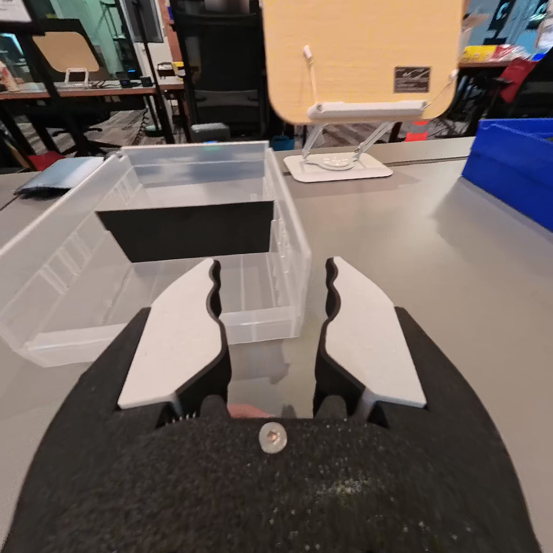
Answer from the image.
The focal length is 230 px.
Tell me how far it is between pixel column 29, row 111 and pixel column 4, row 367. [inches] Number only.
106.9
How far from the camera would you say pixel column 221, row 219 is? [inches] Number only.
10.9
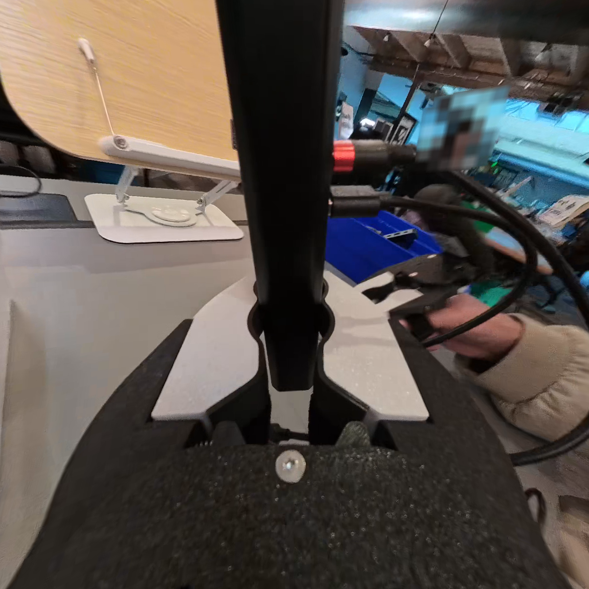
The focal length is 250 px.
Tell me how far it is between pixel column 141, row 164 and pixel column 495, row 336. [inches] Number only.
17.4
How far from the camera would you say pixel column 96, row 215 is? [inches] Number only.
14.7
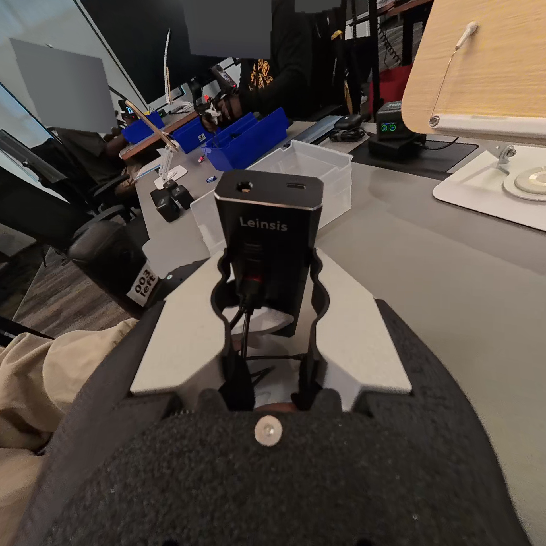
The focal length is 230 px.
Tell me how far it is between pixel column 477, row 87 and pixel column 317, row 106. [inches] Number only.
41.9
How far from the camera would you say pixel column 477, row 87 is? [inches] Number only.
10.3
